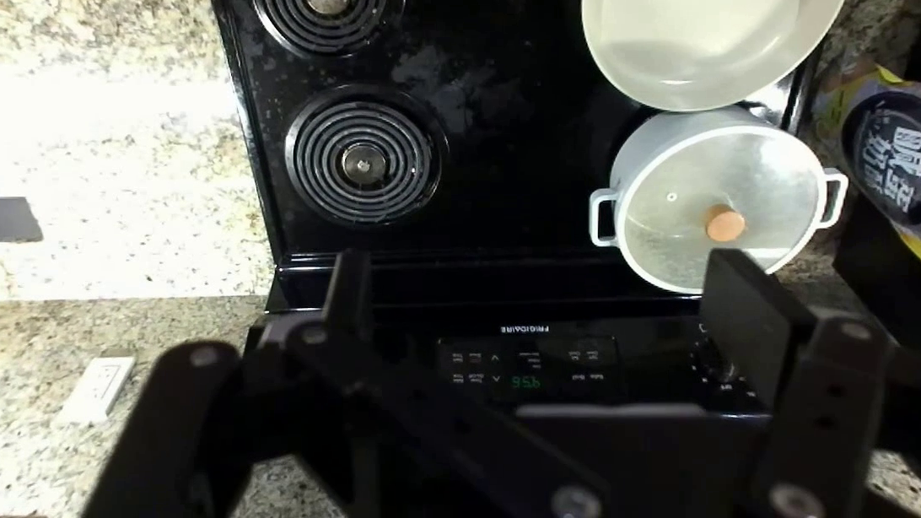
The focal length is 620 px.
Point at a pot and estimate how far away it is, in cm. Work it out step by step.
Position in the image: (720, 183)
Edges: (624, 142), (792, 257)
Span in pixels = √((792 - 624)² + (257 - 142)²) = 204 px
True span ≈ 24.1 cm
Depth = focal length · true span / span in pixels = 620 · 24.1 / 204 = 73.2 cm
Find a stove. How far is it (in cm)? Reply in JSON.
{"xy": [439, 122], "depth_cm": 72.3}
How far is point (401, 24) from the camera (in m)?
0.658
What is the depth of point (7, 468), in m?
0.753
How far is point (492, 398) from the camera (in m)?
0.735
